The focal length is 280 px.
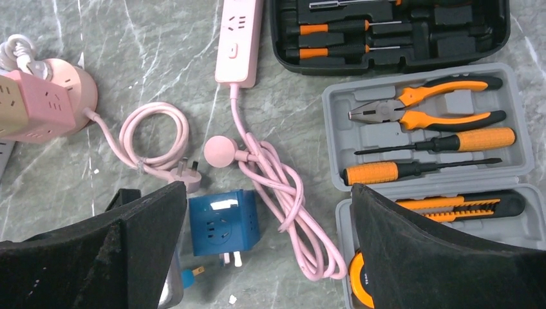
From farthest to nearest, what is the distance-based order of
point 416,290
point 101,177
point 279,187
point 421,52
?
point 101,177
point 421,52
point 279,187
point 416,290

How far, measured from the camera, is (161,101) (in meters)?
0.370

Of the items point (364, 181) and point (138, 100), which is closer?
point (364, 181)

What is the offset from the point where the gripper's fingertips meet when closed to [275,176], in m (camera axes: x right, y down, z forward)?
(0.003, 0.005, 0.139)

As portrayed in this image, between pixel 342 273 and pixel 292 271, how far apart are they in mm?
66

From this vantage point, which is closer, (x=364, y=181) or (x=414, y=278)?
(x=414, y=278)

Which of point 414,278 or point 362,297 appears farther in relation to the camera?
point 362,297

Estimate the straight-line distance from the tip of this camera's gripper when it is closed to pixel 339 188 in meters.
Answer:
0.169

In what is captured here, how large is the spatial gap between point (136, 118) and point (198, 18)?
159 mm

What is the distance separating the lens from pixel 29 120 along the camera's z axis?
11.56 inches

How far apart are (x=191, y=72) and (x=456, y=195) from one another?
0.347 meters

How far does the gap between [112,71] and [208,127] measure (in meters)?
0.168

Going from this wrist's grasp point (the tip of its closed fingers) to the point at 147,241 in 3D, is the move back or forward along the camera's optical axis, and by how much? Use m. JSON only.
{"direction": "back", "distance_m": 0.044}

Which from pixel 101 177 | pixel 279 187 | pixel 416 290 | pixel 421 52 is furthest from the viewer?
pixel 101 177

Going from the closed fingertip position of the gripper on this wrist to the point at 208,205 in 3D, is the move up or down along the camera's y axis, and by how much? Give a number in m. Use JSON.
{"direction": "down", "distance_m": 0.034}

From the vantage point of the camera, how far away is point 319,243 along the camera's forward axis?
1.027 ft

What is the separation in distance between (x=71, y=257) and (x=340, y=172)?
0.267 m

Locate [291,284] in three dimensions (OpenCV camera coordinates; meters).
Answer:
(0.016, 0.149, 0.317)

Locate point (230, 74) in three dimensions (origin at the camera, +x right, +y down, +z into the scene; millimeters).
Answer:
(-56, -93, 330)

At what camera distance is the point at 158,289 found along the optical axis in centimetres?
11.5

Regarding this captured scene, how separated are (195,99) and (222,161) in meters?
0.104

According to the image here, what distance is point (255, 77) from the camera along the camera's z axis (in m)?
0.344

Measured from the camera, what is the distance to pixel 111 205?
0.244 m

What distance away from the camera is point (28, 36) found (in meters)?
0.415

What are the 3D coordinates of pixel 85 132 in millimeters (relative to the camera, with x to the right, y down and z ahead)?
(-265, -28, 381)

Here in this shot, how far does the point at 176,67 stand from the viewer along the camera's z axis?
37.4 centimetres

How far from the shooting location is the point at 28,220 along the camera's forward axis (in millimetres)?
376
